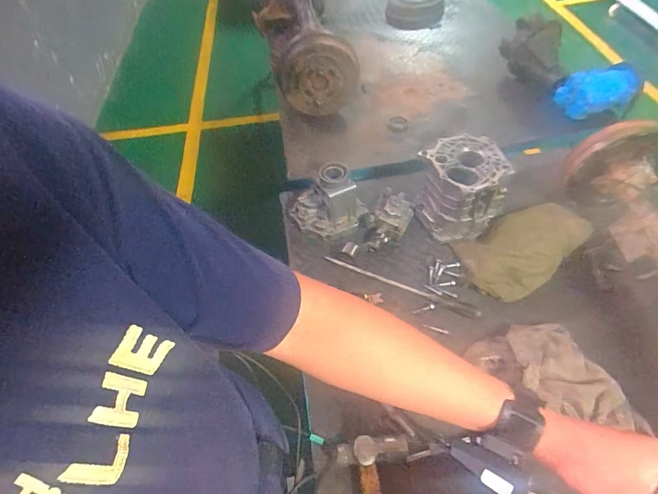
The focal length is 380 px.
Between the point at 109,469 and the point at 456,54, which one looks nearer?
the point at 109,469

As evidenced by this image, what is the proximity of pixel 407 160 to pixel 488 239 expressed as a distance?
35.7 cm

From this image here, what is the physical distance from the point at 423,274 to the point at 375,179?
320 mm

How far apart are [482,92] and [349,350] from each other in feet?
3.782

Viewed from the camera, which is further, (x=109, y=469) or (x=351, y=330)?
(x=351, y=330)

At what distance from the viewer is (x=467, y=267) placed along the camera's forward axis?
0.875 m

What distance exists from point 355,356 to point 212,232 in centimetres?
16.3

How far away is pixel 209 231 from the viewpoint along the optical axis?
293 mm

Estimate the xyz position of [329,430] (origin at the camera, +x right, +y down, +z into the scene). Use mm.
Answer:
(2, 344, 708)

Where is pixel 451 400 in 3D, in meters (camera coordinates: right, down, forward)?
(0.109, 0.136, 0.335)

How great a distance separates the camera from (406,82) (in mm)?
1337

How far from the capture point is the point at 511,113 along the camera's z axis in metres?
1.153

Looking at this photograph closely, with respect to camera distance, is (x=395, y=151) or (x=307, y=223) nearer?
(x=307, y=223)

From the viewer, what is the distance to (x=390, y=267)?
2.990 ft

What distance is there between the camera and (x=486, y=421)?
13.06 inches

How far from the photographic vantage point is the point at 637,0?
183.3cm

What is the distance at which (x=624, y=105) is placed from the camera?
39.76 inches

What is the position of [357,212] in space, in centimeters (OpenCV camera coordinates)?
(7.4, -9.0, 98.5)

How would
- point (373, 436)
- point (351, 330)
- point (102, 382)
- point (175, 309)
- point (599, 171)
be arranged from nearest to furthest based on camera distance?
point (102, 382) < point (175, 309) < point (351, 330) < point (373, 436) < point (599, 171)

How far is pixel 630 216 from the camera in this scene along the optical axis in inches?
29.97

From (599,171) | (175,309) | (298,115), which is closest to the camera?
(175,309)

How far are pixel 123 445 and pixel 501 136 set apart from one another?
123.0 cm

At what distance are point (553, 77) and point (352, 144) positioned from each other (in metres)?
0.595
